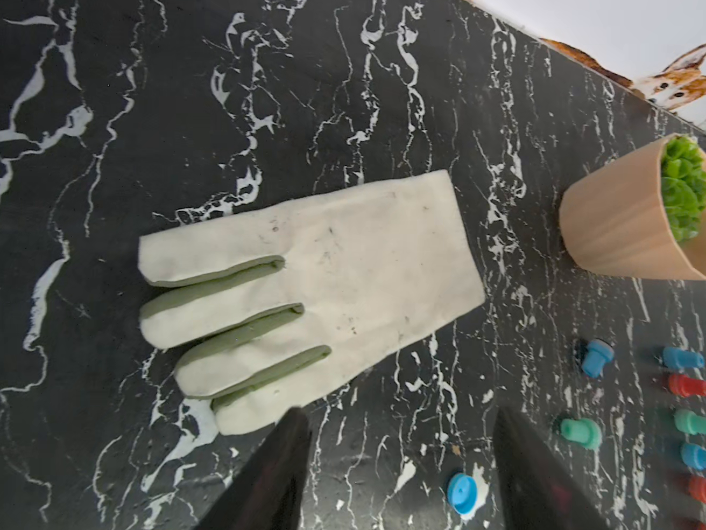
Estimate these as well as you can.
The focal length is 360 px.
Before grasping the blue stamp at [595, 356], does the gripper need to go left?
Nope
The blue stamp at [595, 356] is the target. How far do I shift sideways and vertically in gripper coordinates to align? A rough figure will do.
21 centimetres to the right / 22 centimetres down
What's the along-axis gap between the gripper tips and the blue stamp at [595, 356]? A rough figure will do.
23 centimetres
